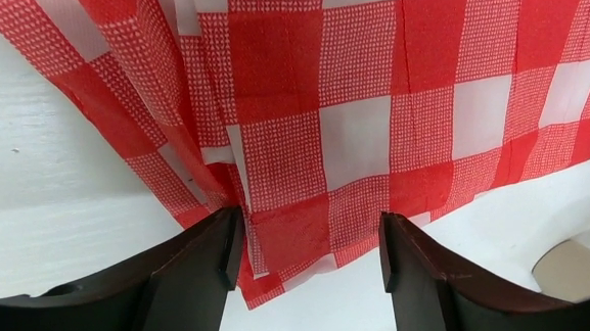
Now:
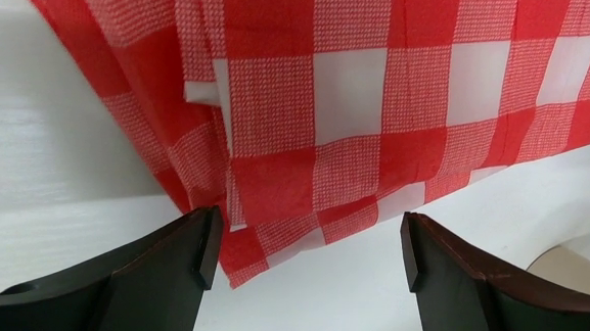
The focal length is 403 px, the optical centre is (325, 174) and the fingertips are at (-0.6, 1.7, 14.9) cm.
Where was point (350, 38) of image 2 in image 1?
[353, 90]
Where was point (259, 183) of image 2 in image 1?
[277, 233]
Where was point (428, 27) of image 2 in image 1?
[430, 71]
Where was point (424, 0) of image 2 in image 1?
[425, 48]
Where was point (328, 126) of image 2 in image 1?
[337, 172]
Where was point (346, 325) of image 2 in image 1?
[359, 327]
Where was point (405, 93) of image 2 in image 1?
[411, 134]
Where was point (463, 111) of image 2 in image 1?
[468, 144]
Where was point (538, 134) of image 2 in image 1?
[542, 153]
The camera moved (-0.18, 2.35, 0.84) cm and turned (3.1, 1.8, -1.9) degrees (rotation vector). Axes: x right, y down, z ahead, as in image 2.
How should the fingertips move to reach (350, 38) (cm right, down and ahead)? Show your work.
Same point in image 1: (353, 90)
Lens distortion: small
Corrected for the turn = (353, 90) rotated by (-3.1, -1.8, 1.9) degrees = (342, 113)
Parallax in y = 113 - 38 = 75 px
Pixels from centre = 113 - 174 = -61 px
Depth = (focal length * move down - pixels from centre * move ahead) / parallax = (403 * 2.35 - (-61) * 0.84) / 75 = (947.05 - (-51.24)) / 75 = 998.29 / 75 = 13.3 cm
Right of the camera = (x - centre x) * depth / focal length = (350 - 325) * 13.3 / 403 = 0.8 cm
Down from the camera = (y - centre y) * depth / focal length = (38 - 174) * 13.3 / 403 = -4.5 cm
Offset = (right, down, depth) - fingertips = (0.8, -4.5, 13.3) - (-0.6, 1.7, 14.9) = (1.4, -6.2, -1.6) cm
Is that point where the fingertips would close? no
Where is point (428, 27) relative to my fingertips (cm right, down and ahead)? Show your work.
Same point in image 1: (430, 71)
Lens distortion: small
Corrected for the turn = (430, 71) rotated by (-3.1, -1.8, 1.9) degrees = (418, 98)
Parallax in y = 98 - 27 = 71 px
Pixels from centre = 98 - 174 = -76 px
Depth = (focal length * move down - pixels from centre * move ahead) / parallax = (403 * 2.35 - (-76) * 0.84) / 71 = (947.05 - (-63.84)) / 71 = 1010.89 / 71 = 14.2 cm
Right of the camera = (x - centre x) * depth / focal length = (428 - 325) * 14.2 / 403 = 3.6 cm
Down from the camera = (y - centre y) * depth / focal length = (27 - 174) * 14.2 / 403 = -5.2 cm
Offset = (right, down, depth) - fingertips = (3.6, -5.2, 14.2) - (-0.6, 1.7, 14.9) = (4.2, -6.9, -0.7) cm
Is that point where the fingertips would close? no
